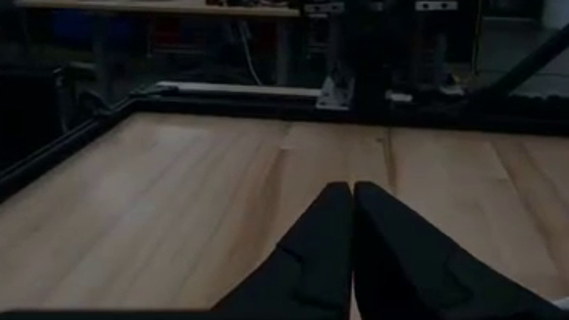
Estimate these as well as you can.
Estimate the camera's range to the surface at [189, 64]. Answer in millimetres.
4056 millimetres

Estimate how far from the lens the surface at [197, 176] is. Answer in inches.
23.2 inches

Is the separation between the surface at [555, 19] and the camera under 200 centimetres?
No

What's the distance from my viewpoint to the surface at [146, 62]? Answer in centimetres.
414.5 centimetres

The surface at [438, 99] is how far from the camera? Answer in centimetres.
81.2 centimetres

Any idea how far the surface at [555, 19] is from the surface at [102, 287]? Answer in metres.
5.038 metres

